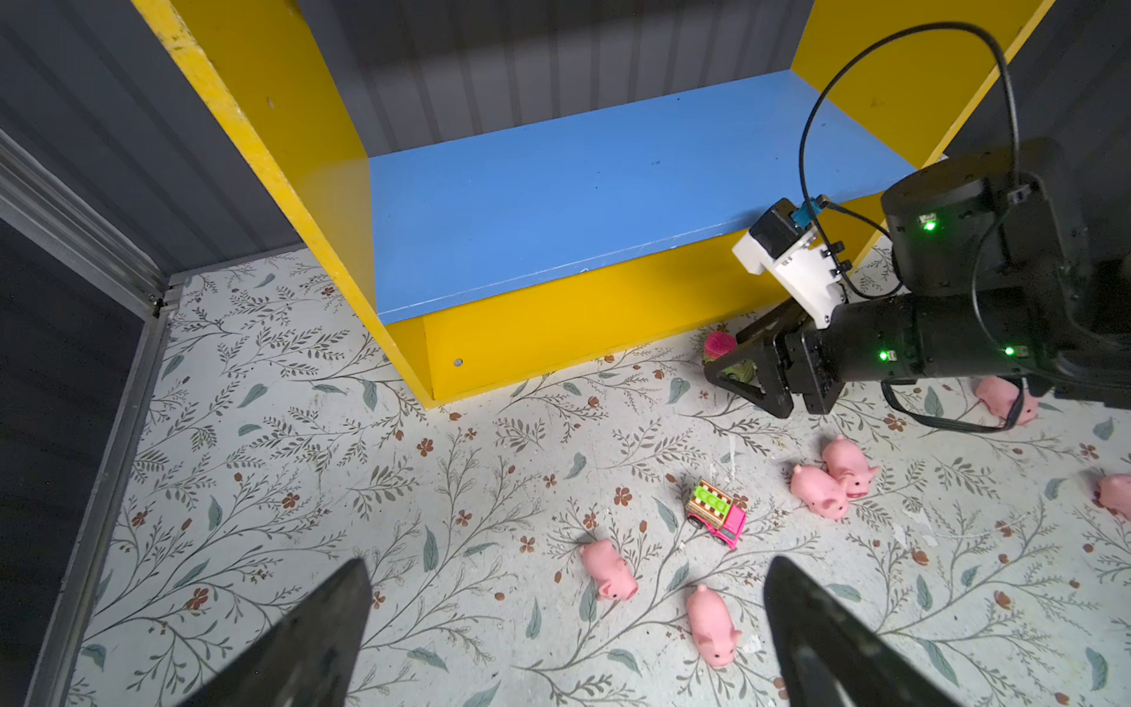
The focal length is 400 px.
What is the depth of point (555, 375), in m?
0.43
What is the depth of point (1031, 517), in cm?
34.1
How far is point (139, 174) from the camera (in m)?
0.47
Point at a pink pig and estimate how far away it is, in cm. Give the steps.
Position in the image: (716, 637)
Endpoints: (692, 636), (729, 615)
Size in pixels = √((729 − 692)² + (636 − 615)²) = 43 px
Real size ≈ 3.1 cm
Depth = focal length × real size ÷ size in pixels = 400 × 3.1 ÷ 43 = 28.8 cm
